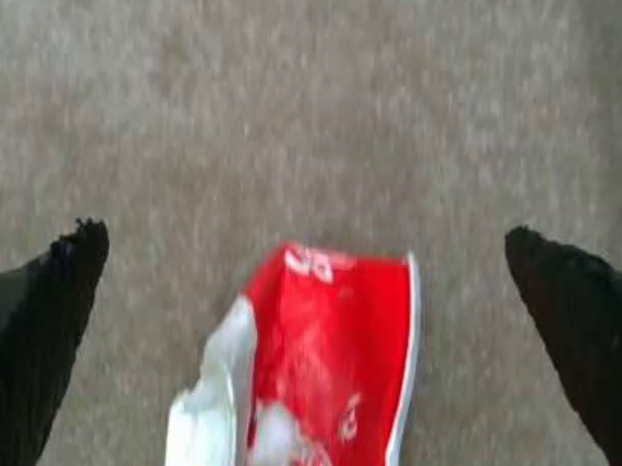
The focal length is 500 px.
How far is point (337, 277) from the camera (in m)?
0.204
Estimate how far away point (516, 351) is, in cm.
21.5
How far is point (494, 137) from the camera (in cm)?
23.8
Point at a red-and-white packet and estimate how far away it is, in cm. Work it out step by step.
Location: (315, 348)
Edges: (177, 397), (405, 416)
Size in pixels = √((405 − 177)² + (416 − 397)²) = 229 px
Physical size ≈ 9.2 cm
Distance from the camera = focal length × physical size ÷ size in pixels = 500 × 9.2 ÷ 229 = 20.1 cm
